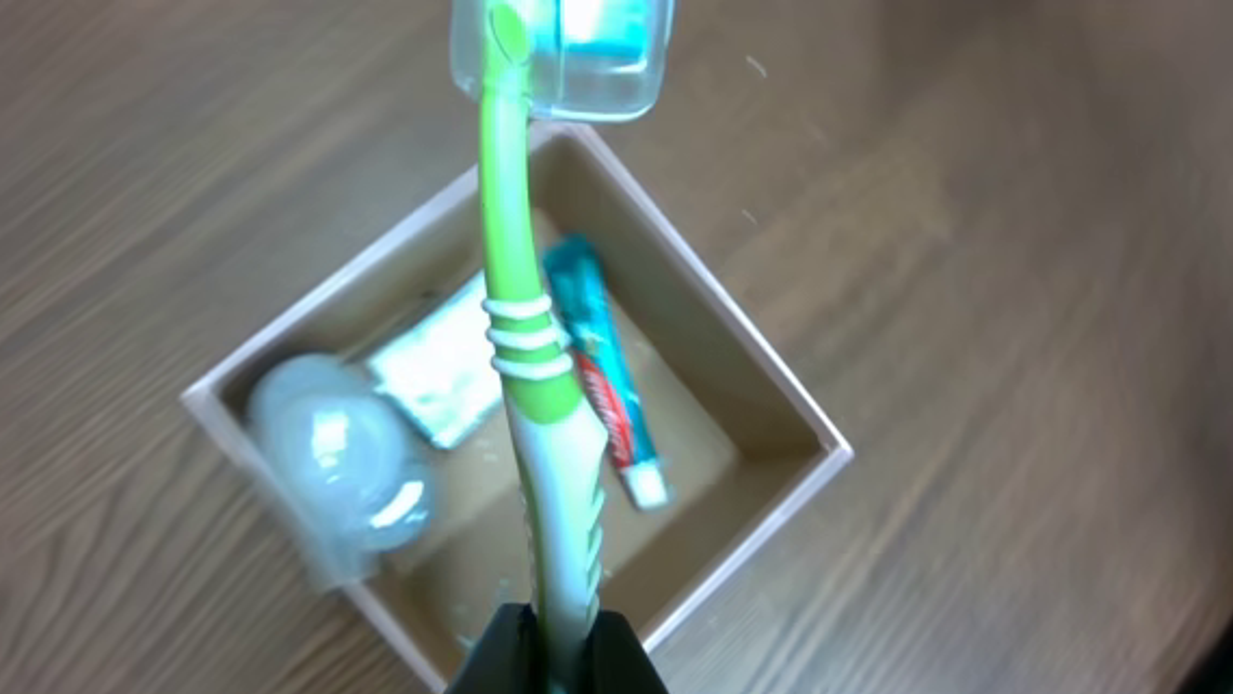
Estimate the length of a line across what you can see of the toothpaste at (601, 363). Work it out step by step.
Actual size ≈ 14.9 cm
Opposite edges: (562, 243), (650, 508)
Size in the image = √((650 − 562)² + (508 − 243)²) = 279 px
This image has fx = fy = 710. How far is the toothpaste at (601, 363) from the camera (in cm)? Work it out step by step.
Distance = focal length × actual size ÷ size in the image = 710 × 14.9 ÷ 279 = 37.9 cm
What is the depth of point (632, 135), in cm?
40.4
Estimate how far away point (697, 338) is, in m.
0.338
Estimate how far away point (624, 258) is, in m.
0.342
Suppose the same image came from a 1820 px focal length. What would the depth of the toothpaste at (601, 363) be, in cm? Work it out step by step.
Distance = focal length × actual size ÷ size in the image = 1820 × 14.9 ÷ 279 = 97.2 cm
